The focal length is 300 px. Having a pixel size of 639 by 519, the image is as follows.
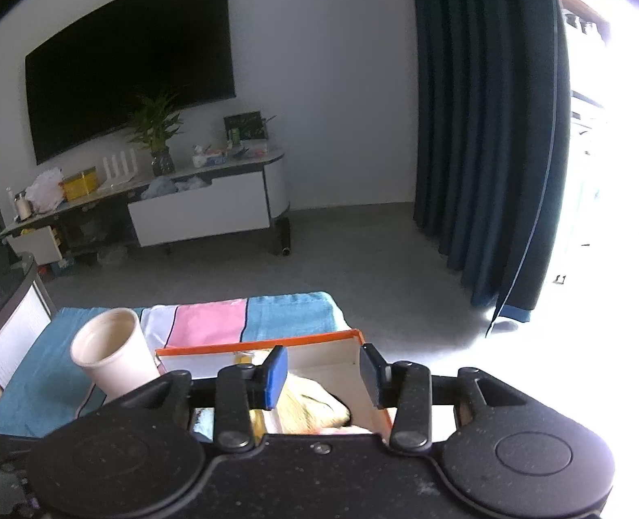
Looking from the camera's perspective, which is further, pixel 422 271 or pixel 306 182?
pixel 306 182

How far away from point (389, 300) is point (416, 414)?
0.88 m

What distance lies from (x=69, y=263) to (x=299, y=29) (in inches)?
64.33

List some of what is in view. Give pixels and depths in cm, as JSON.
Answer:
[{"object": "dark curtain", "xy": [482, 157], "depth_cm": 72.8}, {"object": "white cabinet", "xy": [198, 210], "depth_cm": 98.6}, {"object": "plant", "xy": [157, 128], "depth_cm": 100.3}, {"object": "wall screen", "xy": [129, 71], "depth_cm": 95.0}]

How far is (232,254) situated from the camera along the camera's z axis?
1.25 meters

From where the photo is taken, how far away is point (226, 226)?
40.74 inches

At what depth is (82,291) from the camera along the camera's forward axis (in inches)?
42.77

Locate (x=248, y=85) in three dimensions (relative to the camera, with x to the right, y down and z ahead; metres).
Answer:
(-0.305, -0.749, 1.124)

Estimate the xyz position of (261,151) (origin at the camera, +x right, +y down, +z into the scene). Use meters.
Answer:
(-0.220, -0.415, 1.101)

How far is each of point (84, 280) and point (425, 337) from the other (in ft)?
4.91

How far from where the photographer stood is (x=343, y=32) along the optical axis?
1030 mm

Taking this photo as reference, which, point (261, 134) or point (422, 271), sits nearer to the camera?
point (422, 271)

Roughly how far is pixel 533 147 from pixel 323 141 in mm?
938

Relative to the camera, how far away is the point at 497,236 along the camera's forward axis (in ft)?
2.33

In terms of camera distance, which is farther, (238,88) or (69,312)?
(238,88)

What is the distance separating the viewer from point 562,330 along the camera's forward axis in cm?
70.5

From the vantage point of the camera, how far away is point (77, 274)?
47.72 inches

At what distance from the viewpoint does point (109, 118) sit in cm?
104.4
